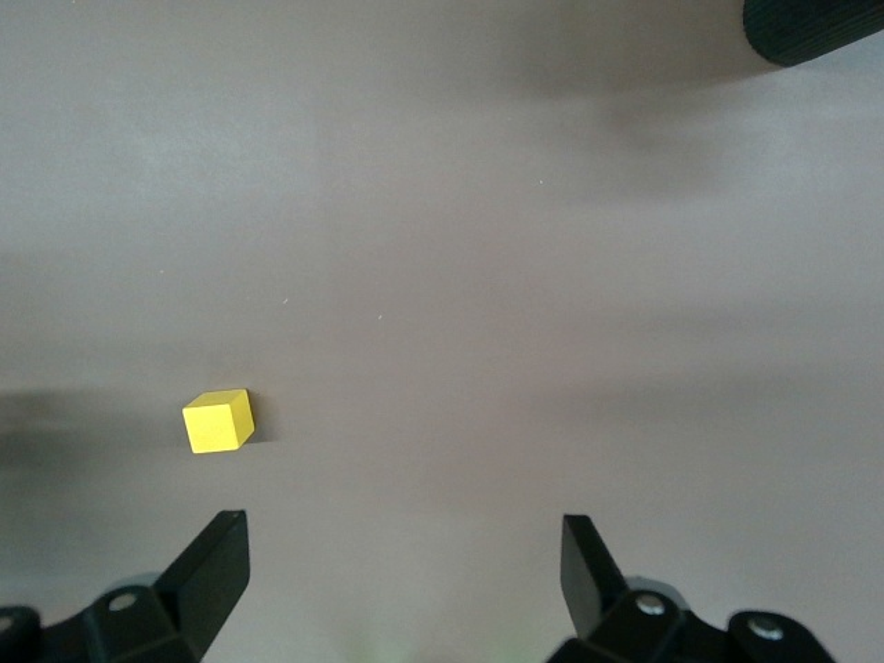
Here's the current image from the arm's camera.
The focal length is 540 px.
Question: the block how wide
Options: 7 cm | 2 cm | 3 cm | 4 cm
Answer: 7 cm

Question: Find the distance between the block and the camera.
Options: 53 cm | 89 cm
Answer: 53 cm

